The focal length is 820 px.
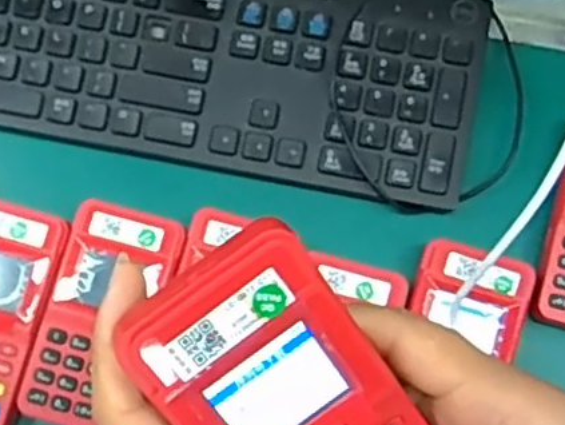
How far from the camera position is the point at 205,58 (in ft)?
1.554

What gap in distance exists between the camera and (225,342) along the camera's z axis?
0.228m

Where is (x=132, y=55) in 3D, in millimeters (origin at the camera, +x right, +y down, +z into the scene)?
(-85, -88, 477)

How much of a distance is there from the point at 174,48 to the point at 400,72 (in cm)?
12.9

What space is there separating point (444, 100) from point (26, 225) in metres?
0.240

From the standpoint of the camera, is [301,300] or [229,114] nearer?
[301,300]

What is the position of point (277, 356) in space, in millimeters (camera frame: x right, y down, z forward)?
(-2, 42, 237)

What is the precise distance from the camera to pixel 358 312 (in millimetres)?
259

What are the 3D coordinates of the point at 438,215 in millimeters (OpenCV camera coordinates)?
(89, 2, 466)

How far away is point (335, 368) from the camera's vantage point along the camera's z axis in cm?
24.1

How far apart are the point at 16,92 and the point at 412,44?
22.6 cm

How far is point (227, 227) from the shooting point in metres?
0.441

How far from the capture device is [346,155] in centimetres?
45.8

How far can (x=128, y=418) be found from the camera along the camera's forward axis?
234mm

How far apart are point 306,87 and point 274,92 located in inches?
0.72

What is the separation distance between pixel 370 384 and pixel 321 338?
21mm

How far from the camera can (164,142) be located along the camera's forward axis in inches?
18.39

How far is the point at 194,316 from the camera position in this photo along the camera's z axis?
225 mm

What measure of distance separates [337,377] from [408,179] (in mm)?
227
